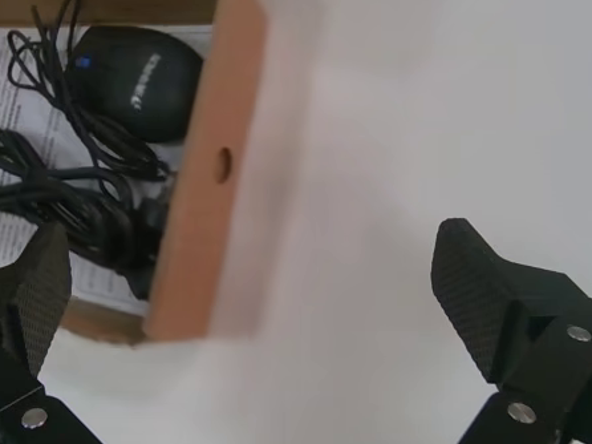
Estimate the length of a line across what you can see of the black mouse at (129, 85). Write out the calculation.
Actual size ≈ 5.5 cm
Endpoints: (121, 124), (143, 28)
Size in pixels = √((143 - 121)² + (124 - 28)²) = 98 px
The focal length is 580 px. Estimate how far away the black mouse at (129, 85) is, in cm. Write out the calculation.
Distance from the camera = focal length × actual size / size in pixels = 580 × 5.5 / 98 = 32.6 cm
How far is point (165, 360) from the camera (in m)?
0.321
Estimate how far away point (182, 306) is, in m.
0.279
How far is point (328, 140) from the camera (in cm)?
29.6
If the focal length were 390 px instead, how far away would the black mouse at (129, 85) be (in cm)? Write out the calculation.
Distance from the camera = focal length × actual size / size in pixels = 390 × 5.5 / 98 = 21.9 cm
